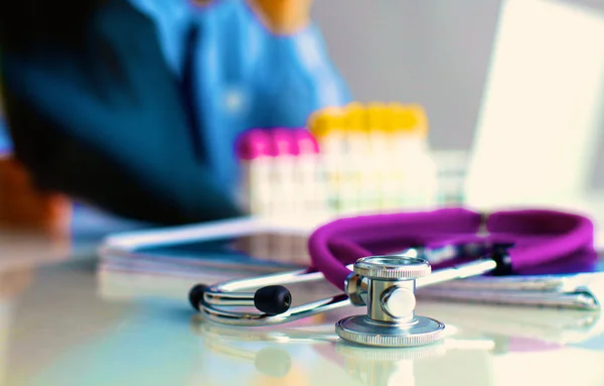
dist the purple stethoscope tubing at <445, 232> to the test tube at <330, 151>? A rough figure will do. 26 cm
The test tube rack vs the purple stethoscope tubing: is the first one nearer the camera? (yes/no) No
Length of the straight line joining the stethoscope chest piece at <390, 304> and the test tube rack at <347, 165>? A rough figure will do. 37 cm
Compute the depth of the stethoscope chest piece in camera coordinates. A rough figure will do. 49 cm
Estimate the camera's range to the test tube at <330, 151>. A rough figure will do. 87 cm
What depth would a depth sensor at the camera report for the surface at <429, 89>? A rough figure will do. 115 cm
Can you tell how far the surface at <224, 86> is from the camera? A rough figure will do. 100 cm
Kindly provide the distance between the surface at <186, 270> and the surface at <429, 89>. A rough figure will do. 58 cm
